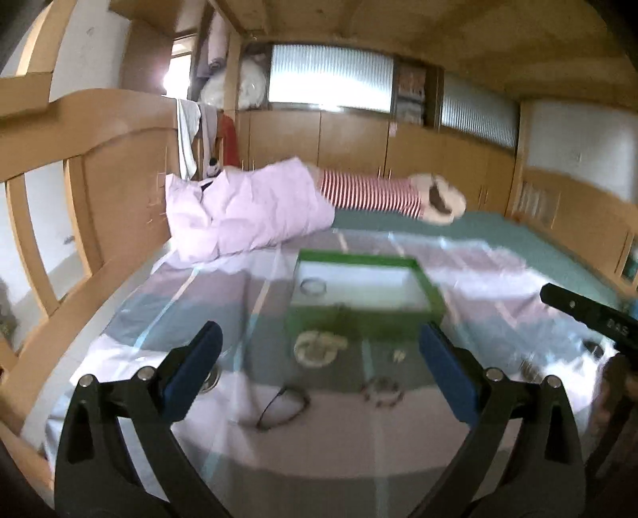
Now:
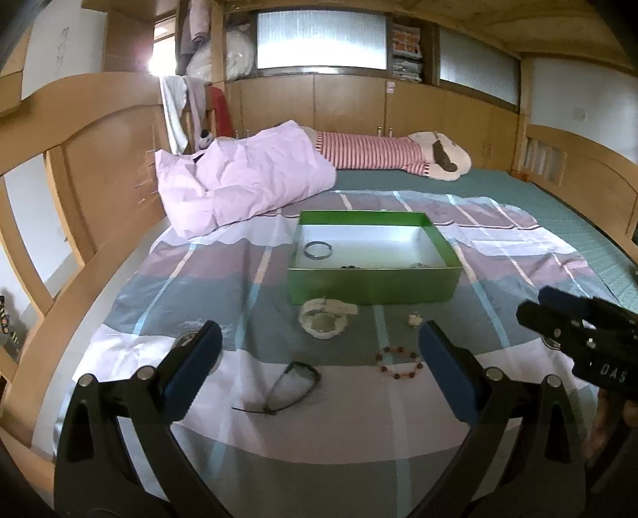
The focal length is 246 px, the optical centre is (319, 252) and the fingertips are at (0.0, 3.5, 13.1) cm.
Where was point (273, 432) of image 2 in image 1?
[265, 446]
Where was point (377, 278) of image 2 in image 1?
[366, 316]
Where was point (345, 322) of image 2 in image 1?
[335, 354]
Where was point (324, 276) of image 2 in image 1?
[318, 311]
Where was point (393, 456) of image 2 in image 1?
[374, 474]
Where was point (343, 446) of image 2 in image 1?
[328, 461]
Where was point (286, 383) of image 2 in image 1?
[279, 404]
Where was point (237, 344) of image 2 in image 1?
[235, 367]
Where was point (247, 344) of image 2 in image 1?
[245, 367]
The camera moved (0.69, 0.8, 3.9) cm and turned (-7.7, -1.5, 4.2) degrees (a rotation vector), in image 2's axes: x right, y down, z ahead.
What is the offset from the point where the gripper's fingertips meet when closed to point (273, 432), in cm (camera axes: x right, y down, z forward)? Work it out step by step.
Same point in image 1: (265, 446)
Lens distortion: too large to triangulate
Depth ≈ 21.1 cm
Right of the camera ≈ -4.9 cm
Down from the camera ≈ 19.6 cm
Offset = (right, down, depth) - fingertips = (-4.9, 19.6, 21.1) - (0.0, 3.5, 13.1) = (-4.9, 16.1, 8.0) cm
Would closing now pinch that exact spot? no
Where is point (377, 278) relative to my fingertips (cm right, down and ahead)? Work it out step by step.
Same point in image 1: (366, 316)
Lens distortion: small
Corrected for the turn = (366, 316) rotated by (7.7, 1.5, -4.2) degrees = (375, 278)
Shift in x = 375 - 377 = -2 px, too small to triangulate
Depth ≈ 34.6 cm
Right of the camera ≈ 8.4 cm
Down from the camera ≈ 3.7 cm
Offset = (right, down, depth) - fingertips = (8.4, 3.7, 34.6) - (0.0, 3.5, 13.1) = (8.4, 0.2, 21.5) cm
Would closing now pinch that exact spot? no
